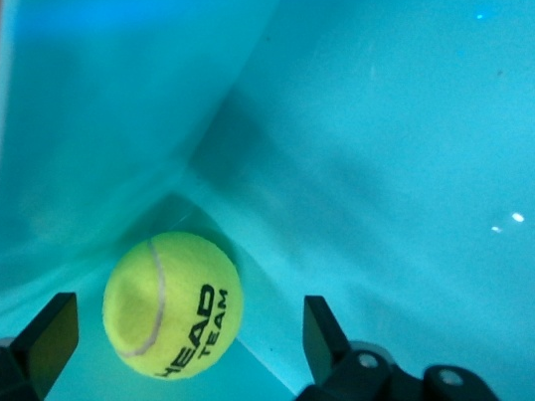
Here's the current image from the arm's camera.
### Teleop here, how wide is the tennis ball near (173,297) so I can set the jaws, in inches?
2.4 inches

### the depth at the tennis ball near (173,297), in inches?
6.2 inches

